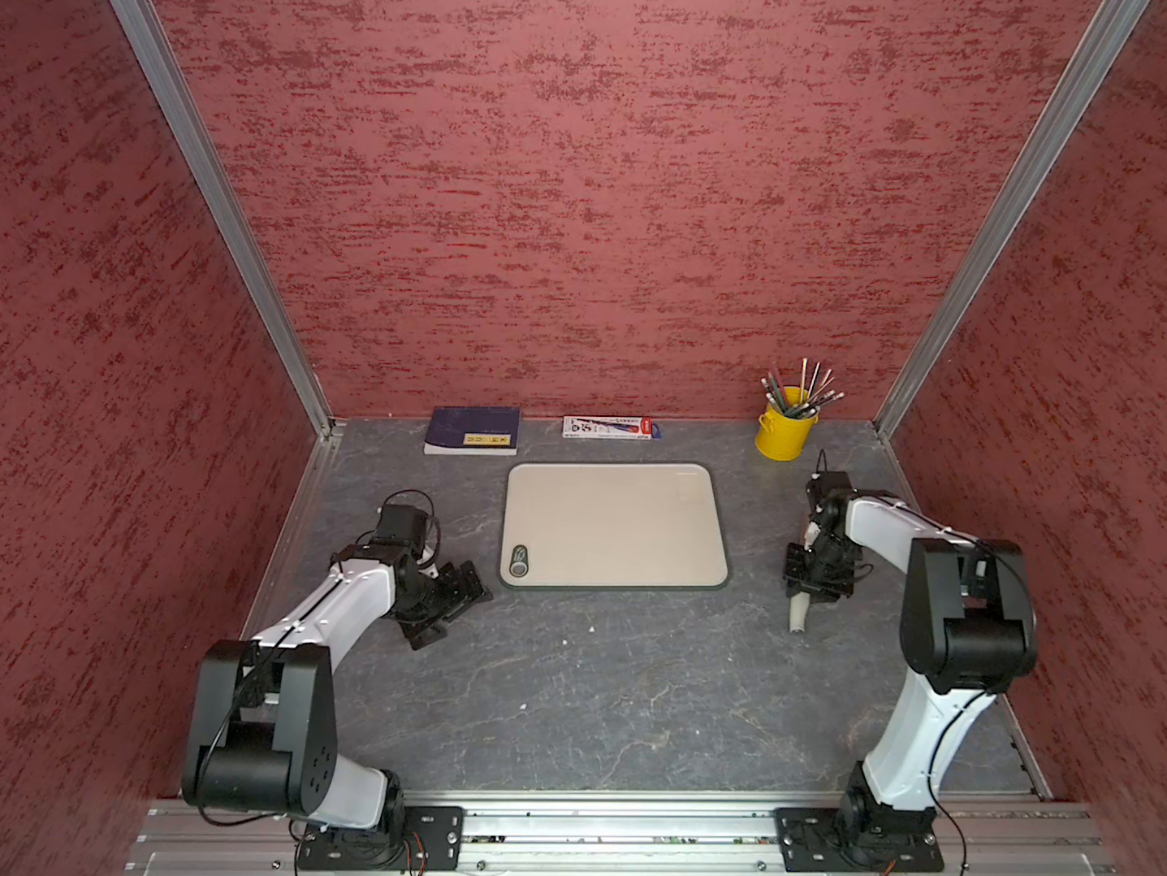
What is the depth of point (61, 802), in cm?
64.2
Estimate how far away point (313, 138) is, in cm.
84.2
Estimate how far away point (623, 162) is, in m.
0.858
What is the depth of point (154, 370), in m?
0.773
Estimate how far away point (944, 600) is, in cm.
53.3
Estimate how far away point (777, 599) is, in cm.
98.4
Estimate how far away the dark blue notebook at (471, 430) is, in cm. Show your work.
True size ≈ 18.4 cm
Opposite edges: (426, 430), (516, 430)
Apparent size = 516 − 426 = 90 px
Focal length ≈ 590 px
Depth = focal length × true size / apparent size = 590 × 18.4 / 90 = 120.6 cm
